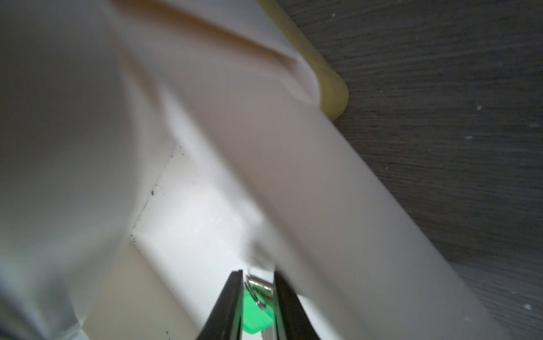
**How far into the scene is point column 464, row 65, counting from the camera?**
9.4 centimetres

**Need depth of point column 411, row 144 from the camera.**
11.4 centimetres

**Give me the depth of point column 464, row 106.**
9.8 centimetres

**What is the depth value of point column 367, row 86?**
11.6 centimetres

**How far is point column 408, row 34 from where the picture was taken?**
10.1 centimetres

